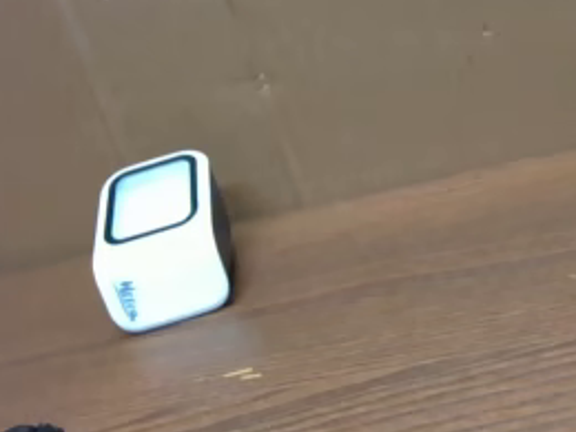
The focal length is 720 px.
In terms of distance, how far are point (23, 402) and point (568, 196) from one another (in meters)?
0.416

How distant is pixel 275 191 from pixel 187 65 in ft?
0.444

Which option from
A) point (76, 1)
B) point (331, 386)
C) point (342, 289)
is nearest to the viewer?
point (331, 386)

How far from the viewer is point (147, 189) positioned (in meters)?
0.589

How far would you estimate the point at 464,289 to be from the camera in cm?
46.2

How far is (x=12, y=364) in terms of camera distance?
1.902ft

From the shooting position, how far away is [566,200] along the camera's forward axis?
518 millimetres

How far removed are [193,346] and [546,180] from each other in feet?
0.983

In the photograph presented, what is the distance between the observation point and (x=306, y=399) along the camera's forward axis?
0.418 metres

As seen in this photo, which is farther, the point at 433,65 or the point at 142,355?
the point at 433,65

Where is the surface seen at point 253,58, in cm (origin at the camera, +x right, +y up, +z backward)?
(-2.6, 13.4, -62.0)

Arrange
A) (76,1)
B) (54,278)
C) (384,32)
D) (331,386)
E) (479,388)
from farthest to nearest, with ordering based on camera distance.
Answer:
1. (54,278)
2. (76,1)
3. (384,32)
4. (331,386)
5. (479,388)

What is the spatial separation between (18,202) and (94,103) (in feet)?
0.446

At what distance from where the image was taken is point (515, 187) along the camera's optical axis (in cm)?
56.8

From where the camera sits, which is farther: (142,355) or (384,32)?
(384,32)

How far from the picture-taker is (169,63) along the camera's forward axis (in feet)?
2.093

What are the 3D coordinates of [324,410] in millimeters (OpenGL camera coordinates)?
(22, -109, -405)

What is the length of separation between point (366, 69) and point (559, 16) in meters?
0.164

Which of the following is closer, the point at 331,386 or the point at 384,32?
the point at 331,386

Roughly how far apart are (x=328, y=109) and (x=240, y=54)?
88 millimetres

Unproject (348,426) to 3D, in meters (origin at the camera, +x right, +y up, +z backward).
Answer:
(0.034, -0.112, -0.386)

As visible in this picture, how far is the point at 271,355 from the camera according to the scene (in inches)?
18.55

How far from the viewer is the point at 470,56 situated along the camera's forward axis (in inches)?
22.83
